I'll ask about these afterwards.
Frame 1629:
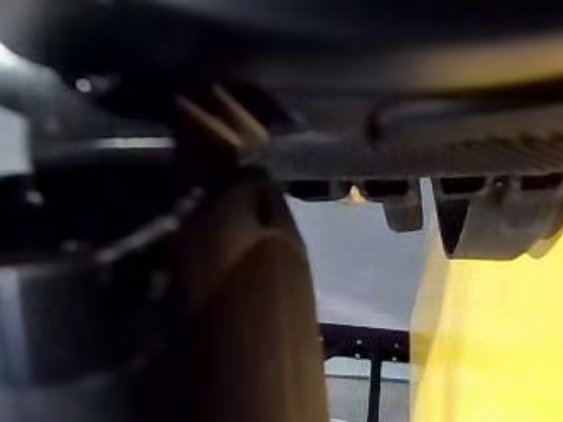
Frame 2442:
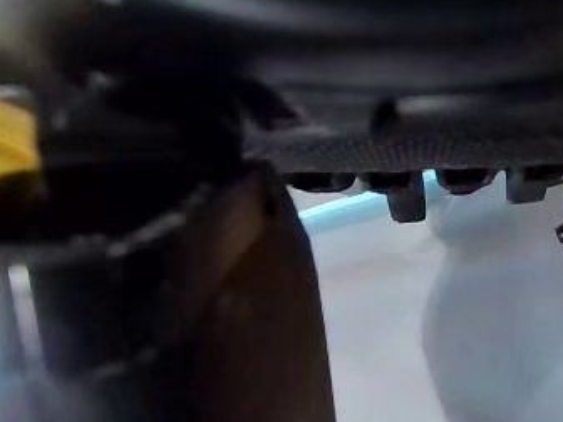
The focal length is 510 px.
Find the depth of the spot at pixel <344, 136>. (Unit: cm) about 6.6 cm
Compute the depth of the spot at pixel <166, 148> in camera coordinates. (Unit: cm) about 5.8 cm
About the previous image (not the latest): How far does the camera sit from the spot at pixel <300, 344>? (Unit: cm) about 6.0 cm
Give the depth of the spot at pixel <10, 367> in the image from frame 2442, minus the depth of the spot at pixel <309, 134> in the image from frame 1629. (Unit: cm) -2.3 cm
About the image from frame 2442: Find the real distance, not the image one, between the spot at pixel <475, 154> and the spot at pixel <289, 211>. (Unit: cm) about 2.9 cm
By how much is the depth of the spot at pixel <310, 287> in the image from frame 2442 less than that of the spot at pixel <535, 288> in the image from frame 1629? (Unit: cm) 12.9 cm
